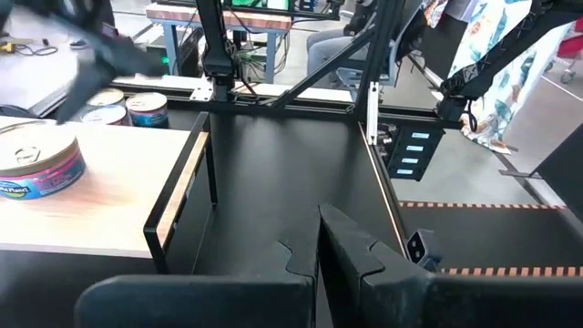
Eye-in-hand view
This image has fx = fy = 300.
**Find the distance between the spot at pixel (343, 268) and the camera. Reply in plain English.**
Around 70 millimeters.

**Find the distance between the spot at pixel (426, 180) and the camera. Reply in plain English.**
Around 1959 millimeters.

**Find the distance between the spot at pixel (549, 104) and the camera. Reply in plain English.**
Around 3140 millimeters.

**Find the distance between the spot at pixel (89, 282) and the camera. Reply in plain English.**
Around 384 millimeters.

